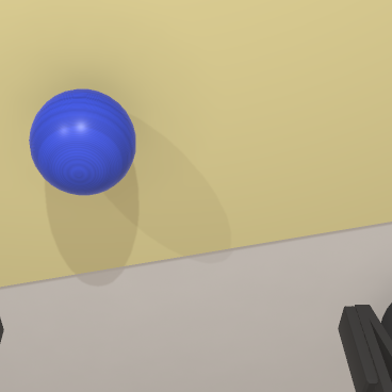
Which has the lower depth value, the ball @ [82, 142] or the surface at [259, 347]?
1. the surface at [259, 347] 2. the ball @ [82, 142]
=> 2. the ball @ [82, 142]
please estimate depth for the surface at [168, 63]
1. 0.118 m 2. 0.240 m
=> 2. 0.240 m
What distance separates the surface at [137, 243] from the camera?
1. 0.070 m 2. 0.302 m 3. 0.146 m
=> 2. 0.302 m
